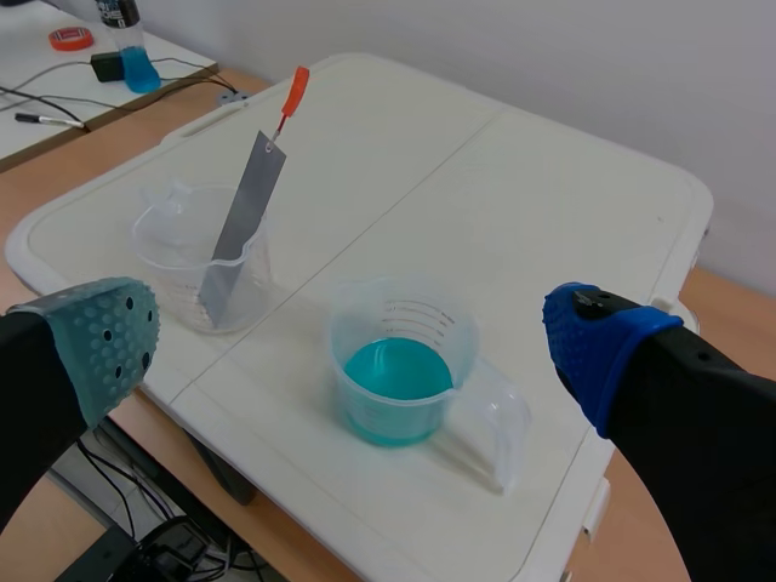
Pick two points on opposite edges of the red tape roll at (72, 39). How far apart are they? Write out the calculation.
Physical size ≈ 10.0 cm
Opposite edges: (49, 39), (93, 39)
Apparent size = 93 - 49 = 44 px
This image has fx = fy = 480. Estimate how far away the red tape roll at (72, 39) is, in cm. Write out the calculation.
Distance = focal length × physical size / apparent size = 480 × 10.0 / 44 = 109.1 cm
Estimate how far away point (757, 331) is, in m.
0.67
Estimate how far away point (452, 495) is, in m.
0.31
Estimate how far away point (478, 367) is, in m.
0.38
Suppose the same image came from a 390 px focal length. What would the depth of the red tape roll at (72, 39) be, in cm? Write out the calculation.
Distance = focal length × physical size / apparent size = 390 × 10.0 / 44 = 88.6 cm
